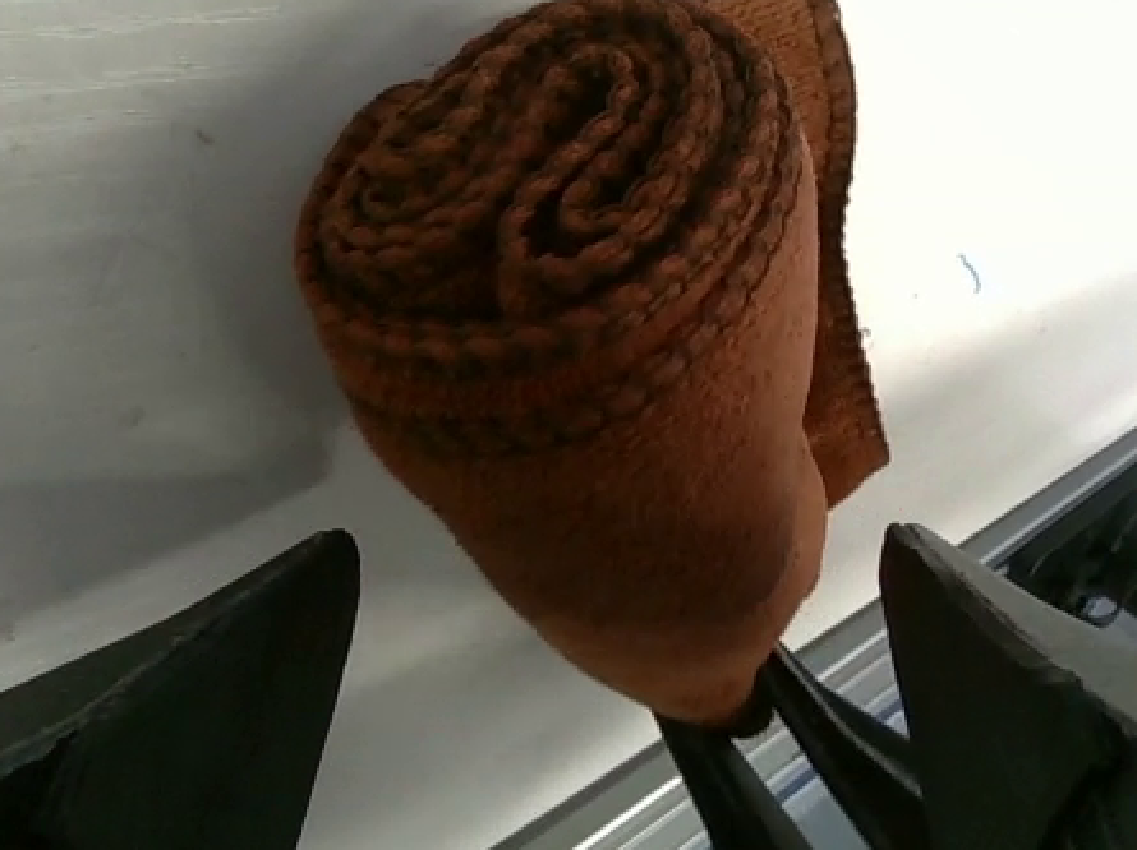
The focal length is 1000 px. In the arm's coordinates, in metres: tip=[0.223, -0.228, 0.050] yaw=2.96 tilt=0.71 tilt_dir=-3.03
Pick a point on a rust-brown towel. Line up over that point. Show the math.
Rust-brown towel: pixel (571, 264)
Where the gripper would land: (620, 537)
Offset right in the image ≈ -0.012 m
Offset up in the image ≈ 0.057 m
Image right, in the arm's axes = (cos(yaw), sin(yaw)) = (cos(2.96), sin(2.96)) = (-0.984, 0.181)
Image up, in the arm's axes = (-sin(yaw), cos(yaw)) = (-0.181, -0.984)
Move = offset right * image right + offset up * image up = -0.012 * (-0.984, 0.181) + 0.057 * (-0.181, -0.984) = (0.001, -0.058) m
Target = tip + move = (0.223, -0.228) + (0.001, -0.058) = (0.224, -0.286) m
Length of the move = sqrt(0.001^2 + (-0.058)^2) = 0.058 m
Lined up before the move (within 0.02 m)? 0.058 >= 0.02, so no
